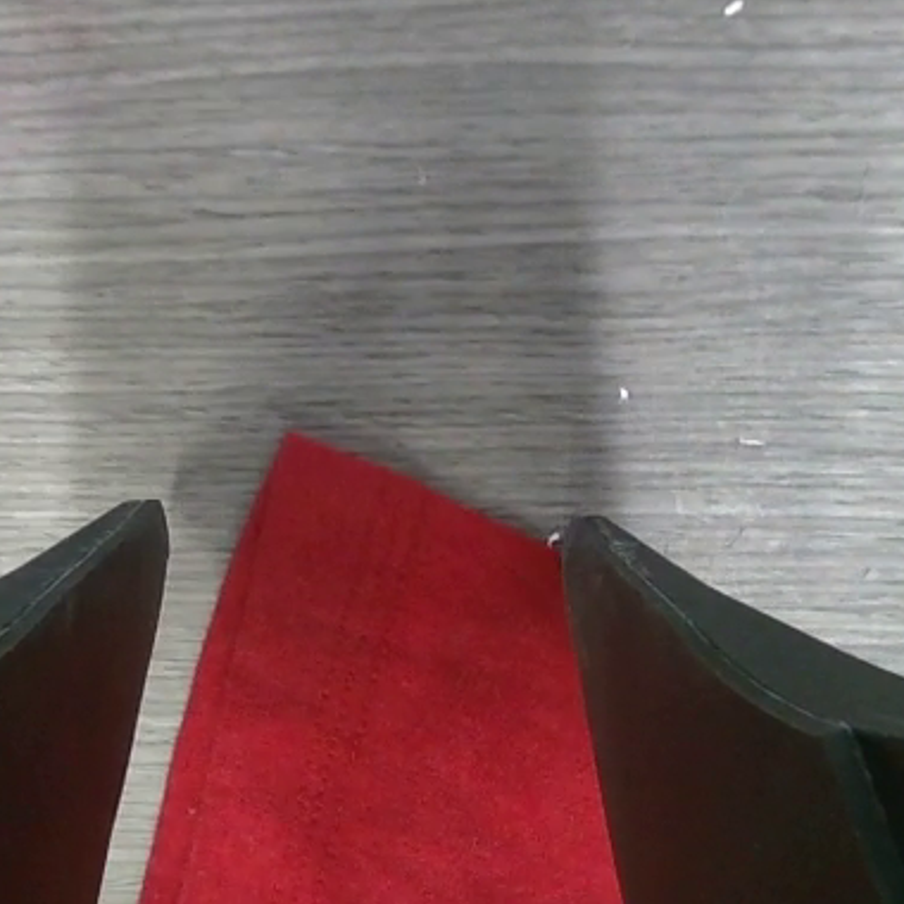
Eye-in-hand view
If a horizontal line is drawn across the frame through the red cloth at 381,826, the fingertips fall above it.
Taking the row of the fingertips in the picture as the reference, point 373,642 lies below it.
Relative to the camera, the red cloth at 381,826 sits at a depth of 0.17 metres.
